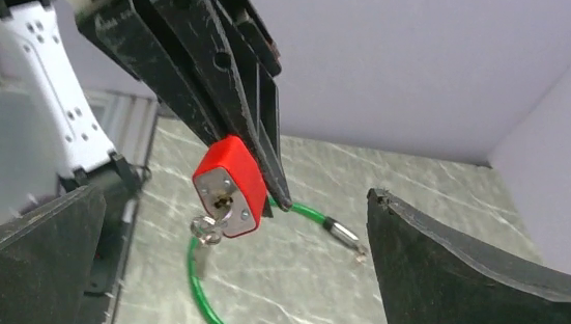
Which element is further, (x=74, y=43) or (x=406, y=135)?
(x=406, y=135)

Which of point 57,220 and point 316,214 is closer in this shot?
point 57,220

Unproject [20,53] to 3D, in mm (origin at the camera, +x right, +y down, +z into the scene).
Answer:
(-292, -119, 465)

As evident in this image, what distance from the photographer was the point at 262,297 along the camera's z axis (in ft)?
2.10

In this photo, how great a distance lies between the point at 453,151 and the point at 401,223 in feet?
3.06

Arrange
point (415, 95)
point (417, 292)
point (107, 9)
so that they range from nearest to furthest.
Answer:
point (417, 292) < point (107, 9) < point (415, 95)

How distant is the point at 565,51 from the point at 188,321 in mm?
771

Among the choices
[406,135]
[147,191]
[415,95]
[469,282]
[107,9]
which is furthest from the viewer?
[406,135]

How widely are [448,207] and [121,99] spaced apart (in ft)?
2.10

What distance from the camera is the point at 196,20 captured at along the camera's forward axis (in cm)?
19.2

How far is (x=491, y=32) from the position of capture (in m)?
0.78

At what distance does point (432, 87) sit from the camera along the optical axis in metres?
0.86

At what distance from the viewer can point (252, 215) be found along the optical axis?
0.604 feet

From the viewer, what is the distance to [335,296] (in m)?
0.68

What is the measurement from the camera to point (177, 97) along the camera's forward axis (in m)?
0.21

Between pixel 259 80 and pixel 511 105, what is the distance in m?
0.80

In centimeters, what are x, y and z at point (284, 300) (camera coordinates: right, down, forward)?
(-0.3, 19.5, 64.8)

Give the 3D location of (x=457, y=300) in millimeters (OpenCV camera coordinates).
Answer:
(32, 26, 88)

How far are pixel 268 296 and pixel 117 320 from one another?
0.678 ft

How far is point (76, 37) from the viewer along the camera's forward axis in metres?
0.73

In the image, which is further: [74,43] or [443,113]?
[443,113]

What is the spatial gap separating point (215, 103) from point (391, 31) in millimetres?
618

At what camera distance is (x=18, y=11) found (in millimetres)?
453
